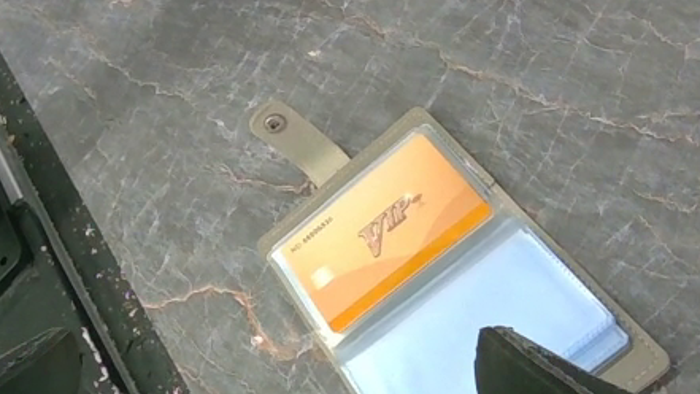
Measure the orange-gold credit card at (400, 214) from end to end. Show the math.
True span ≈ 8.7 cm
Edge pixels: (303, 290), (459, 170)
Apparent span = √((459 − 303)² + (290 − 170)²) = 197 px
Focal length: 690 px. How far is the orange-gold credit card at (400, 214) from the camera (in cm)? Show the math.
Distance from the camera = focal length × true span / apparent span = 690 × 8.7 / 197 = 30.5 cm
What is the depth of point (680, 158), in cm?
26.4
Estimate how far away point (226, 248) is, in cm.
35.8
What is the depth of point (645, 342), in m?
0.25
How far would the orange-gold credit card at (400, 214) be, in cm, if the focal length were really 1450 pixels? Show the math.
Distance from the camera = focal length × true span / apparent span = 1450 × 8.7 / 197 = 64.0 cm
